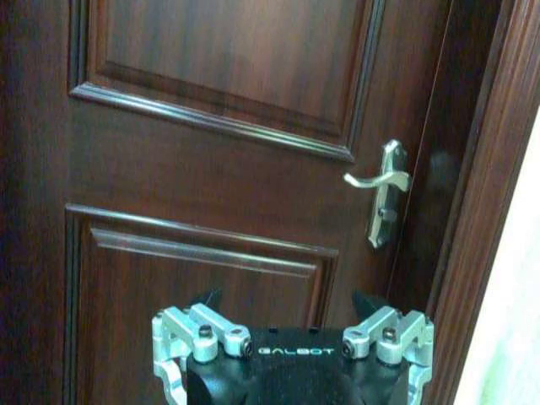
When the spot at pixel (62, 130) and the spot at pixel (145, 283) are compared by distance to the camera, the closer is the spot at pixel (62, 130).
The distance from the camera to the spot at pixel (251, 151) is 18 inches.
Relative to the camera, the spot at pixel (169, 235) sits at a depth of 18 inches.
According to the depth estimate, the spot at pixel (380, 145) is 20 inches from the camera.
